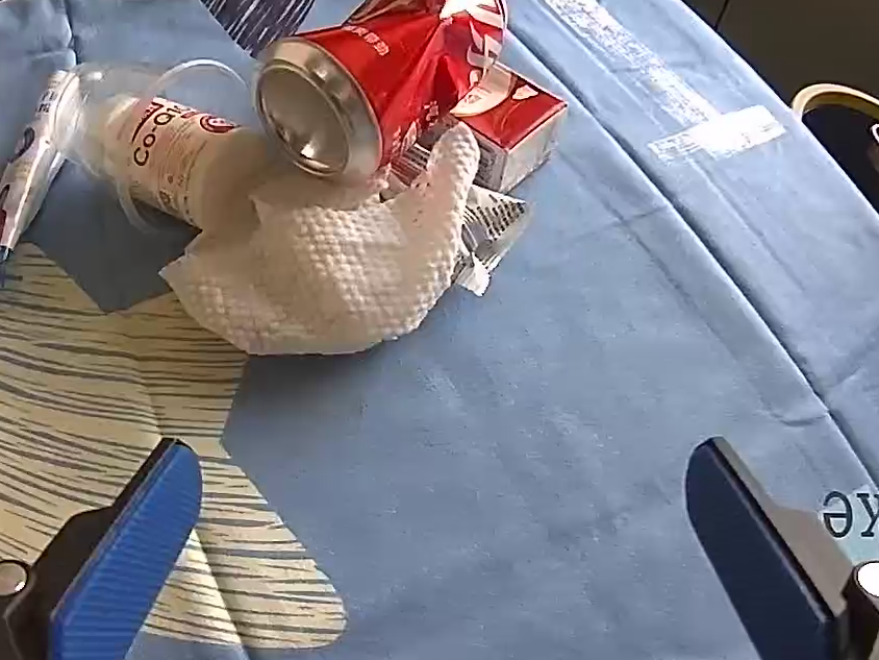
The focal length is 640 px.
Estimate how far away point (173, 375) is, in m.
0.235
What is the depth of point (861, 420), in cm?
25.9
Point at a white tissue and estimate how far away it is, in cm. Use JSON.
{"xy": [334, 271], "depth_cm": 22.9}
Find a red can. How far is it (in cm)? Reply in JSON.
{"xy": [352, 92], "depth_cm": 21.1}
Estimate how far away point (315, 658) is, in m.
0.183
